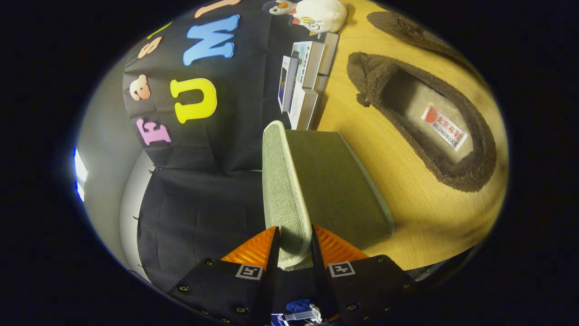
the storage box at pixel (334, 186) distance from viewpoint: 20 cm
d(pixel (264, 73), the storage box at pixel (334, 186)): 72 cm
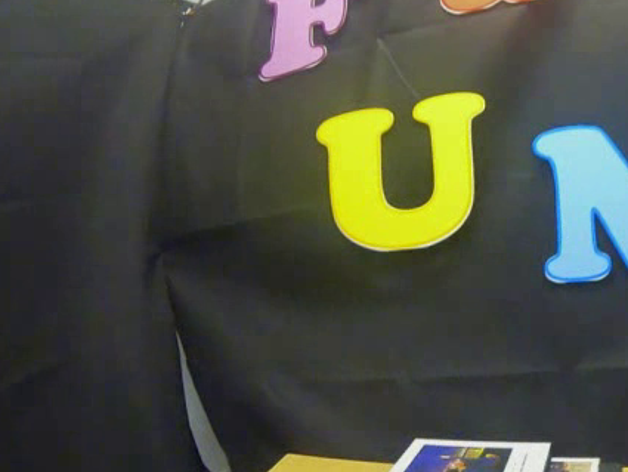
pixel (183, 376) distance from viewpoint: 119 cm
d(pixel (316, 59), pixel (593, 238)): 72 cm
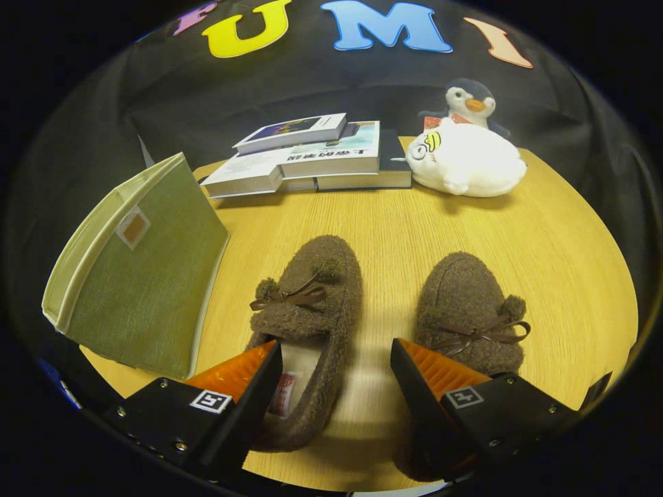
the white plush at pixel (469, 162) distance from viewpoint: 25 cm
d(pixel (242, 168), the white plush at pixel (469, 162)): 37 cm
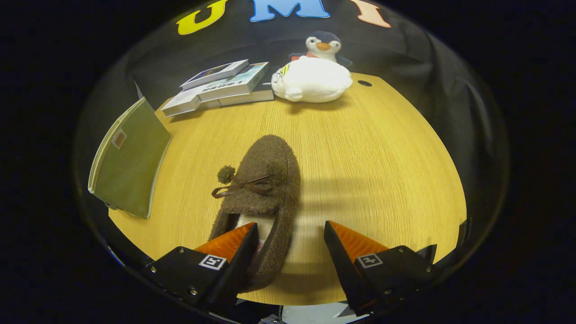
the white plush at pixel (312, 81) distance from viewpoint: 26 cm
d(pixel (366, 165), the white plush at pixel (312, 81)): 22 cm
